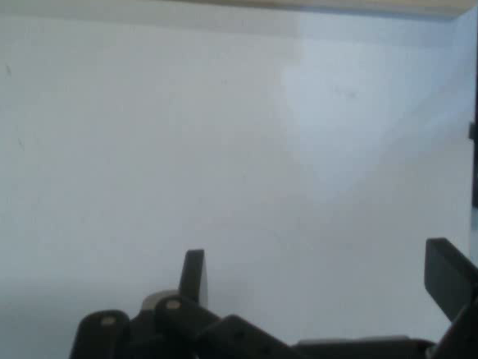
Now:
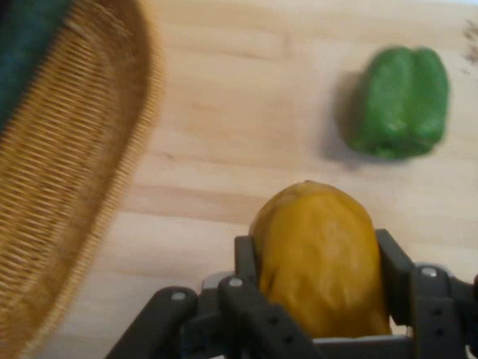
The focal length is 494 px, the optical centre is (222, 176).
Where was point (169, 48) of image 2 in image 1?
out of view
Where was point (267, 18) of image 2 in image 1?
out of view
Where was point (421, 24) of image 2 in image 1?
out of view
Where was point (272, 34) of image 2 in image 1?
out of view
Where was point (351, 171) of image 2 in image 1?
out of view
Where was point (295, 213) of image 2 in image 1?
out of view
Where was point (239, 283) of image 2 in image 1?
on the gripper
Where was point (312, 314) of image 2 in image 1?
out of view
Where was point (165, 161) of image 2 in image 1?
out of view
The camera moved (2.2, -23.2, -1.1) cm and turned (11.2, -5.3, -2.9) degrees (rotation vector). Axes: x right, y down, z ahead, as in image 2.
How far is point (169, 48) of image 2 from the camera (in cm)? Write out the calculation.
Same point in image 1: out of view, so can't triangulate
Depth by eye ≈ 41.2 cm
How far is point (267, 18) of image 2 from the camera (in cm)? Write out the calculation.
Same point in image 1: out of view, so can't triangulate
Depth by eye ≈ 41.8 cm
